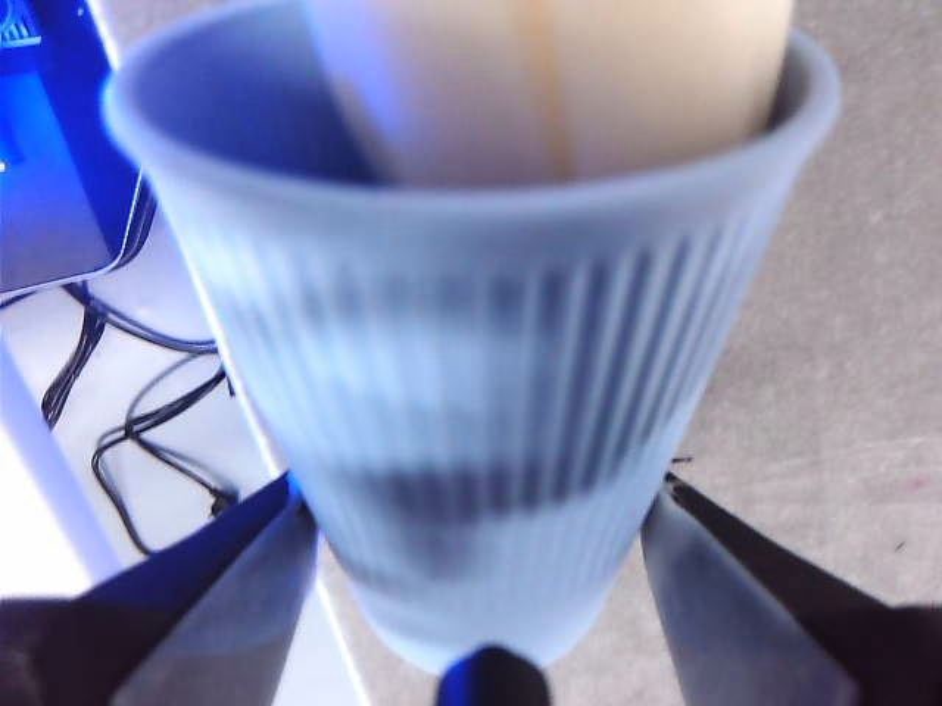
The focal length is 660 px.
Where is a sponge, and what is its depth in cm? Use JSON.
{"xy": [589, 81], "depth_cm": 9.7}
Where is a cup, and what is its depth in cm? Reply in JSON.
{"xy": [486, 399], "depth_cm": 7.7}
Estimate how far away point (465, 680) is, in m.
0.08
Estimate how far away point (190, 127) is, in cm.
8.5
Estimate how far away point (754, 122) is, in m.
0.09
